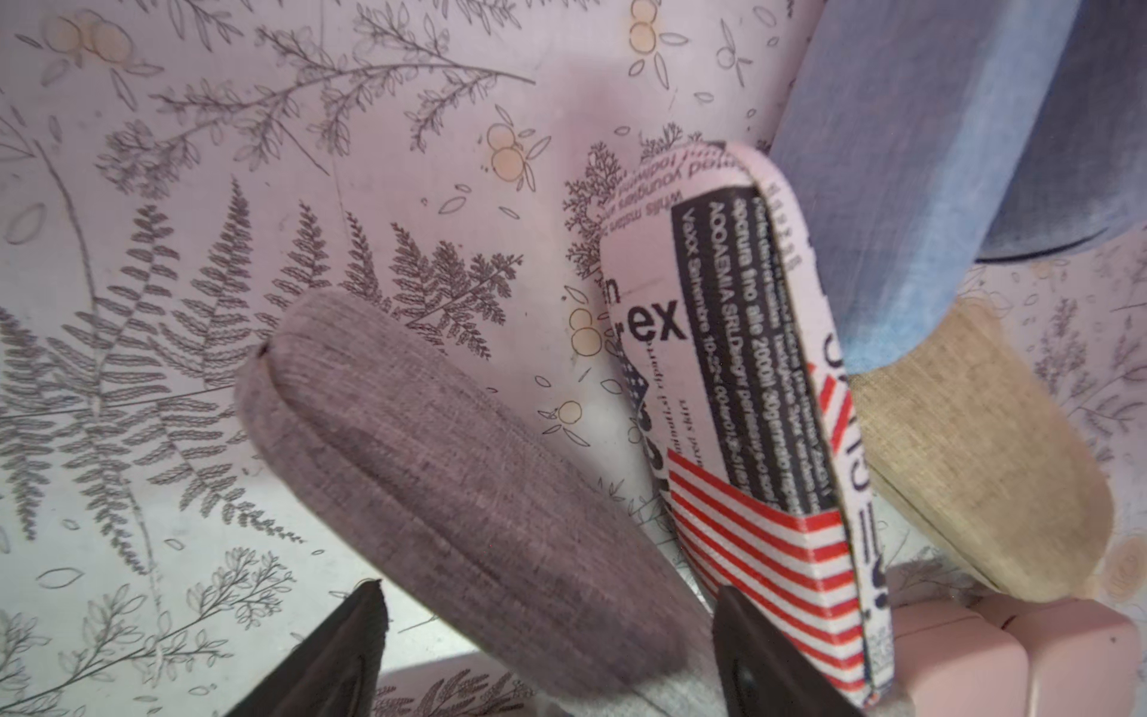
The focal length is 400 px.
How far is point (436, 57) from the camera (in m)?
0.121
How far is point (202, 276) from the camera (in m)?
0.115
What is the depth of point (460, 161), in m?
0.125
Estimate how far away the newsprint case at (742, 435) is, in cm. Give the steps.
True size ≈ 4.9 cm
Edge pixels: (663, 458), (852, 405)
Apparent size = √((852 - 663)² + (458 - 405)²) = 196 px
Depth = focal length · true size / apparent size = 400 · 4.9 / 196 = 10.0 cm
